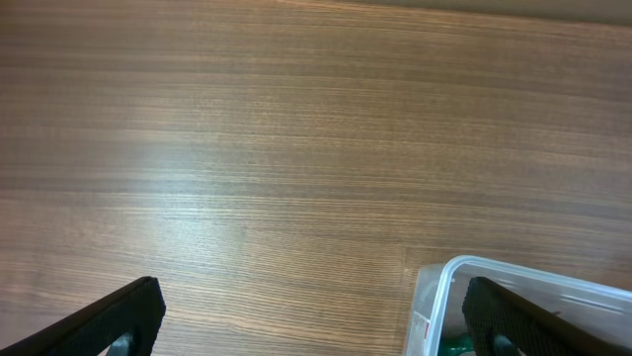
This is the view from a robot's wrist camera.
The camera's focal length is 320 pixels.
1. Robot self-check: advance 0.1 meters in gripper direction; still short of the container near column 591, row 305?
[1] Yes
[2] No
1
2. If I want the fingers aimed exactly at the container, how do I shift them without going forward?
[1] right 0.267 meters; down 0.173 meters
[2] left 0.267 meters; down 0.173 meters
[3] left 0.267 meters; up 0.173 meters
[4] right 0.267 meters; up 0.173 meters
1
